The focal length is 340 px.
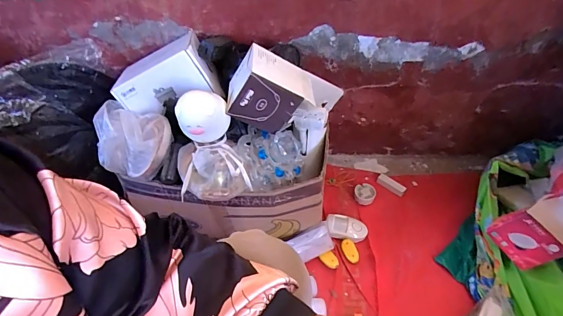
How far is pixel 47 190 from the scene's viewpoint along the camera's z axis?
0.676 feet

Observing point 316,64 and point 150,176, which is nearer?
point 150,176

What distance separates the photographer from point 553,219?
2.110 feet

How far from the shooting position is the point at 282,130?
664 mm

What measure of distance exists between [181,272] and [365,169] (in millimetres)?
841

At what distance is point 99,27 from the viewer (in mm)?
832

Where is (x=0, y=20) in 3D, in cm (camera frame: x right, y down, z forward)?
(-70.2, -34.5, 84.3)

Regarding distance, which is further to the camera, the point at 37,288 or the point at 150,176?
the point at 150,176

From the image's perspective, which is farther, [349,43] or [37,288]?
[349,43]

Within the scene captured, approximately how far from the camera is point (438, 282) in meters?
0.782

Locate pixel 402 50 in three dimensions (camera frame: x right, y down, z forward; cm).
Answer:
(28.0, -24.7, 77.8)

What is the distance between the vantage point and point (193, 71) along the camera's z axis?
72.0 centimetres

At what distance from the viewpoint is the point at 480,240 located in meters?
0.763

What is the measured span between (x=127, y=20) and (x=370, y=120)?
67.0 centimetres

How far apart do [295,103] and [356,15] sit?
0.261 metres

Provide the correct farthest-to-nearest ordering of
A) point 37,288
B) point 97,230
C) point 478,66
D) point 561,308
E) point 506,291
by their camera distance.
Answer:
point 478,66 → point 506,291 → point 561,308 → point 97,230 → point 37,288

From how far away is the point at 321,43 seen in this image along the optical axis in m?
0.767

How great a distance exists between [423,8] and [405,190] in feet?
1.573

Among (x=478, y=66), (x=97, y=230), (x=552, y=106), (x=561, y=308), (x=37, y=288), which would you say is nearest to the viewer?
(x=37, y=288)

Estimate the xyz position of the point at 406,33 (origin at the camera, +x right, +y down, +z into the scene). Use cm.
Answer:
(27.6, -27.5, 74.4)

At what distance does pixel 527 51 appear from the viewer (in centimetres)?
77.9

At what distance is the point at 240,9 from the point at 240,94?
23.5 cm

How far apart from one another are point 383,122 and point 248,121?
46.0cm
